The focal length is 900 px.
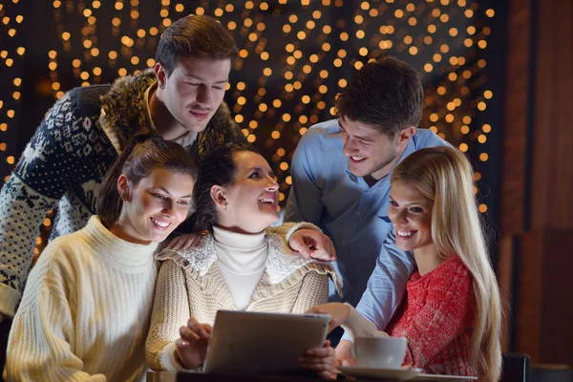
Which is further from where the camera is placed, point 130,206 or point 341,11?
point 341,11

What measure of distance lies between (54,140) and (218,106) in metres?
0.43

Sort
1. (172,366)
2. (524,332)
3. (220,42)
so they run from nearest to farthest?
1. (172,366)
2. (220,42)
3. (524,332)

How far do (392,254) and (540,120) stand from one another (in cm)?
208

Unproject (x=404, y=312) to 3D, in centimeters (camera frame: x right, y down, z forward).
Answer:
(29, 30, 222)

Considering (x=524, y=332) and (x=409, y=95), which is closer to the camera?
(x=409, y=95)

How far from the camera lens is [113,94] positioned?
236cm

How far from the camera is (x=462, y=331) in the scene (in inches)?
78.5

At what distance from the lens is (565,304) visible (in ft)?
12.7

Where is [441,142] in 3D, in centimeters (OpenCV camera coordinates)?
(44, -14, 257)

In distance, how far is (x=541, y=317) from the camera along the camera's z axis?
12.8ft

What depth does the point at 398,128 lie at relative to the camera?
96.2 inches

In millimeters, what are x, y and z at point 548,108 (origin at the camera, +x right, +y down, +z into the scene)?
(1206, -380, 4141)

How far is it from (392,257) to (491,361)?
1.36 ft

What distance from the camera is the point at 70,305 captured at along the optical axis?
6.57 feet

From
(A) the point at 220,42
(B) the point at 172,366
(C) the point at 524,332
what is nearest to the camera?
(B) the point at 172,366

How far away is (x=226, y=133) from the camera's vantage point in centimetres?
250

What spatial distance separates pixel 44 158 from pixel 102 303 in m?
0.47

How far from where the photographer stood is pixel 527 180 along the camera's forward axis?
4125 mm

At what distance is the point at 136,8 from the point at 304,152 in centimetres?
181

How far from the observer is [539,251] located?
13.0 feet

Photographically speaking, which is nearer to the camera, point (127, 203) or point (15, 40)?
point (127, 203)

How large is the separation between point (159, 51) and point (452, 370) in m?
1.10
